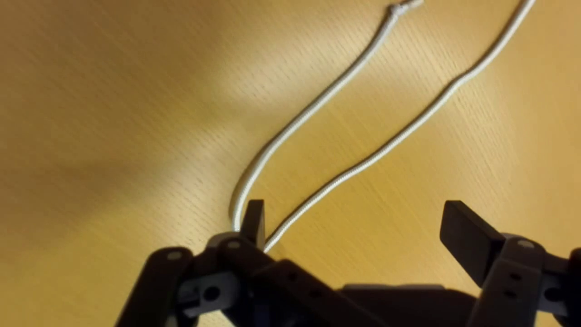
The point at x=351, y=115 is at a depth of 0.307m.
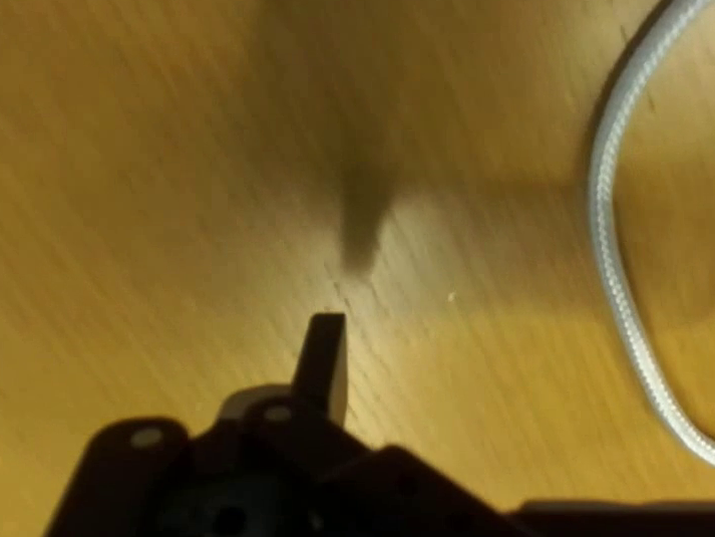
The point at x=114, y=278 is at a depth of 0.197m.
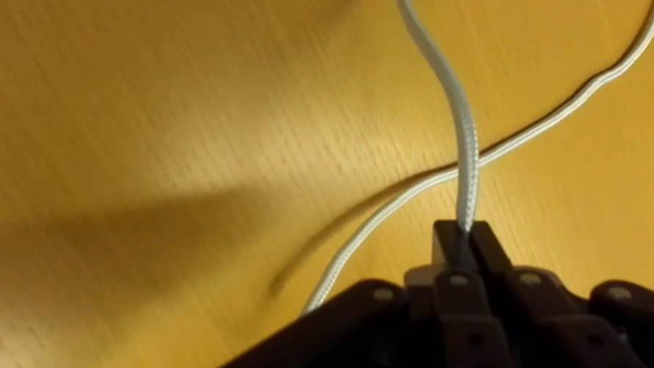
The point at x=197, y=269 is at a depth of 0.241m.
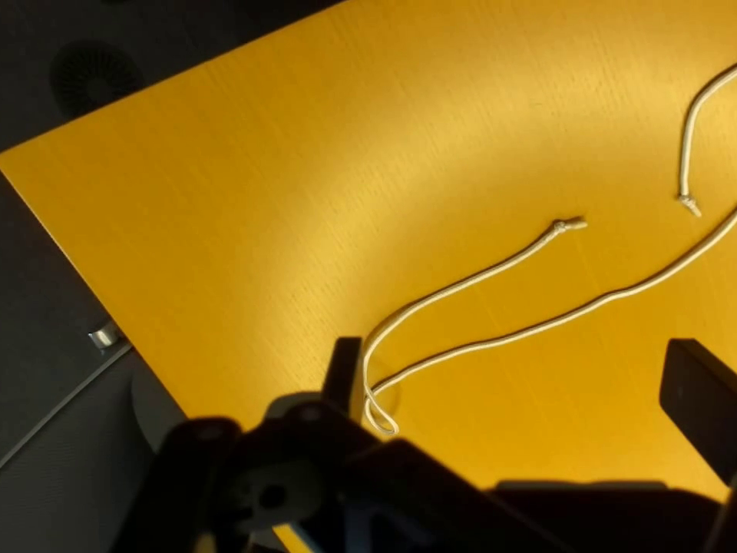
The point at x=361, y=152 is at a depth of 0.492m.
